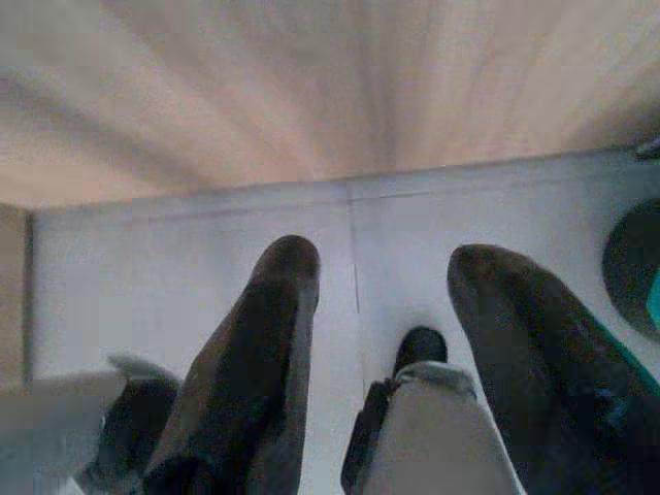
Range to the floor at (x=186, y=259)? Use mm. 648 mm.
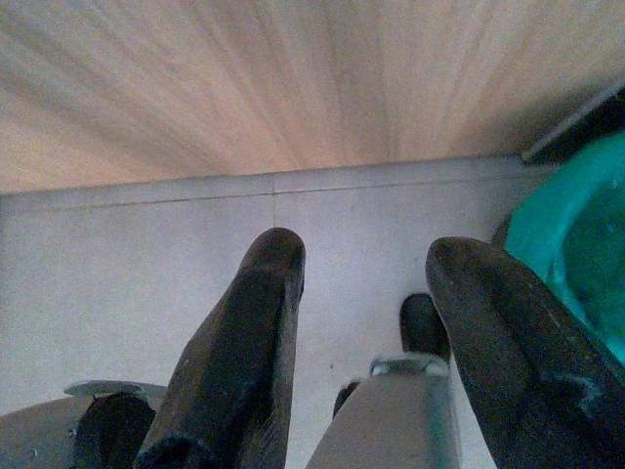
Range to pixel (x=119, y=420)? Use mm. 305 mm.
